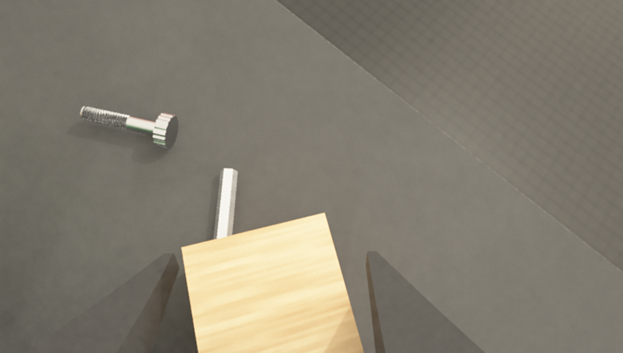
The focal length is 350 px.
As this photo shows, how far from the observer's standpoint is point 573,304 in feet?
0.497

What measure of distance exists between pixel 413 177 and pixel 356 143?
0.030 metres

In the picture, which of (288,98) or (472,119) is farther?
(472,119)

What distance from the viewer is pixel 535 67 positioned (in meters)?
1.247

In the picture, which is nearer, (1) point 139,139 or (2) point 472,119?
(1) point 139,139

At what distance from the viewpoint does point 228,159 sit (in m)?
0.152

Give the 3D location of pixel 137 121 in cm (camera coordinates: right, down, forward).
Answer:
(-7.0, -2.2, 14.2)

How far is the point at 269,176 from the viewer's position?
0.152 m

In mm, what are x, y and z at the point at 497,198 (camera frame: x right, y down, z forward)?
(85, 10, 163)

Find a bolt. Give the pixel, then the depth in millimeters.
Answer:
[158,129], 138 millimeters

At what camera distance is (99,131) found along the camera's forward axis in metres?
0.149

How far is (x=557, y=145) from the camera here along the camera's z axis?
45.47 inches

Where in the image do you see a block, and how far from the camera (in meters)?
[271,292], 0.098 meters

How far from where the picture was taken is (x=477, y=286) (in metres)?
0.149

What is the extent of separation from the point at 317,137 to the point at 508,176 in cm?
111.5

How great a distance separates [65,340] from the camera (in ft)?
0.276

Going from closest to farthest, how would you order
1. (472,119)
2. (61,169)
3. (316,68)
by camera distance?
(61,169)
(316,68)
(472,119)

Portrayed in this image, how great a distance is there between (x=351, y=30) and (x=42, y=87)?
1165mm

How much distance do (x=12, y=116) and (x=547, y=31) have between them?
1615mm
